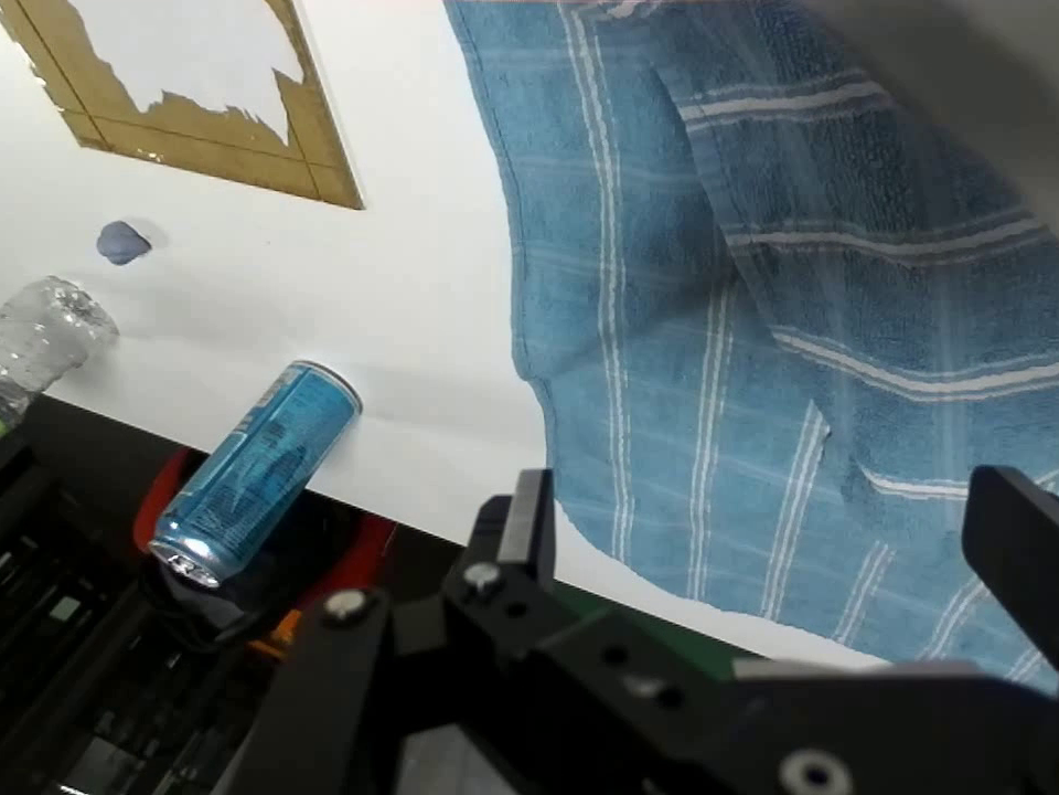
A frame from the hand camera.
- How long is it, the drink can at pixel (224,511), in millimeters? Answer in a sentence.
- Along its longest axis, the drink can at pixel (224,511) measures 171 millimeters.
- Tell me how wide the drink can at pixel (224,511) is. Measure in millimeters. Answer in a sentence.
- To grasp the drink can at pixel (224,511), the gripper must open about 63 millimeters.
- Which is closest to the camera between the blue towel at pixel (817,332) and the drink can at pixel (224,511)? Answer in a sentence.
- For the blue towel at pixel (817,332) versus the drink can at pixel (224,511), closer to the camera is the blue towel.
